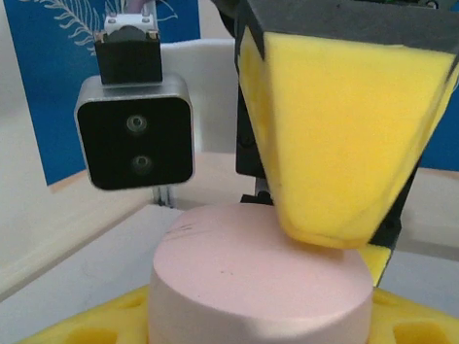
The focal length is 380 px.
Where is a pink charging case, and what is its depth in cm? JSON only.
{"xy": [261, 313], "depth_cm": 5.2}
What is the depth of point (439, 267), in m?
0.59
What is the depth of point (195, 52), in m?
0.15
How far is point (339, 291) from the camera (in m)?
0.06
